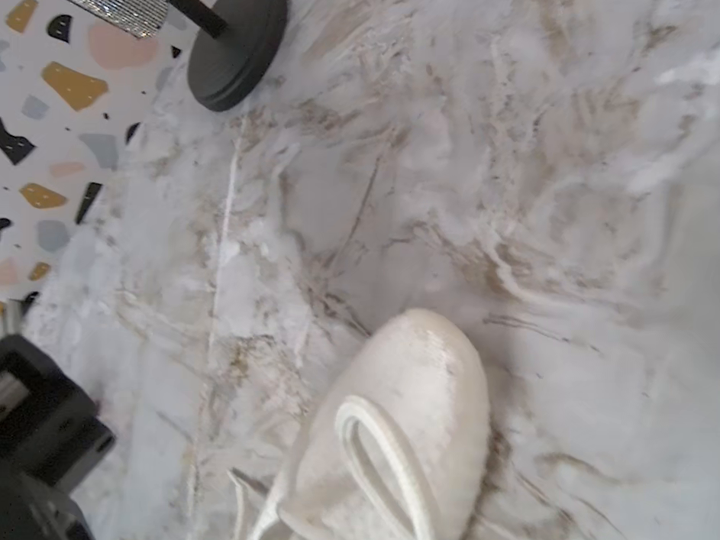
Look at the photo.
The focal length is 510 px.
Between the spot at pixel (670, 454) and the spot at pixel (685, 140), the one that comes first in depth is the spot at pixel (670, 454).
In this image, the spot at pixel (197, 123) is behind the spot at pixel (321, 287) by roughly 17cm.
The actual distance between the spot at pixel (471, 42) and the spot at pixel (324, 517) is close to 24cm.
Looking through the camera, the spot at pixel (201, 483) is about 33cm away.
